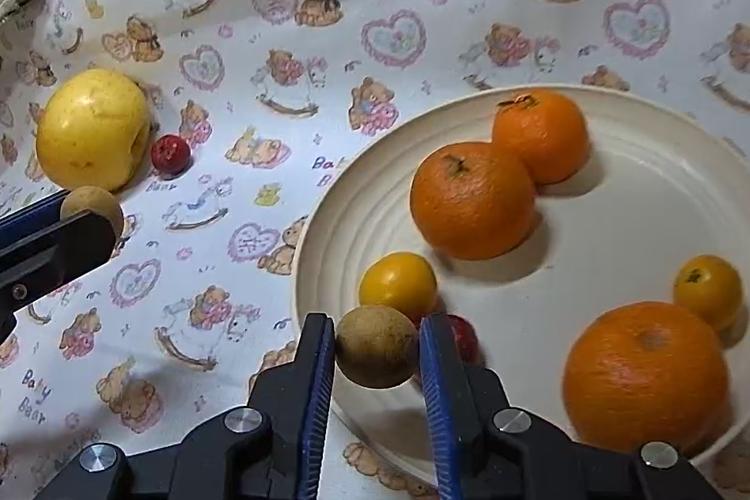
the tangerine near (471, 198) breadth: 48 mm
camera depth of the plate near (660, 195): 187 mm
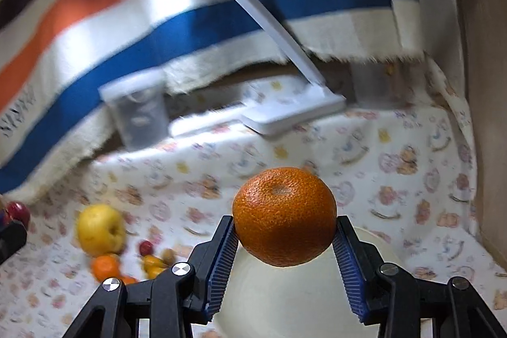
the large orange near (284, 210) breadth: 45 mm
camera depth of the plate near (290, 319): 201 mm
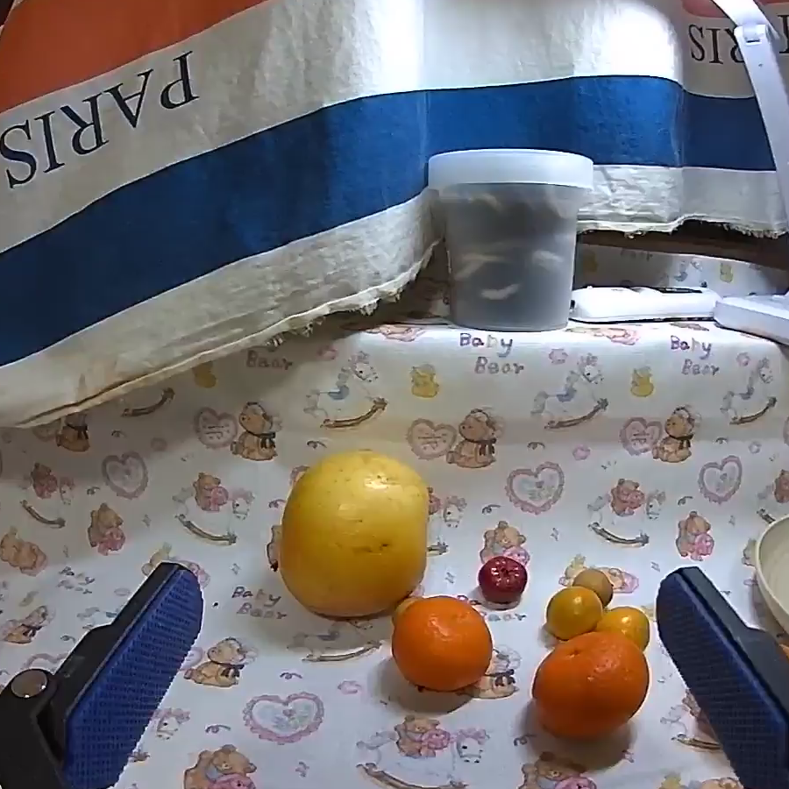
the large yellow fruit near (352, 552) breadth: 70 mm
camera depth of the striped cloth near (148, 85): 226 mm
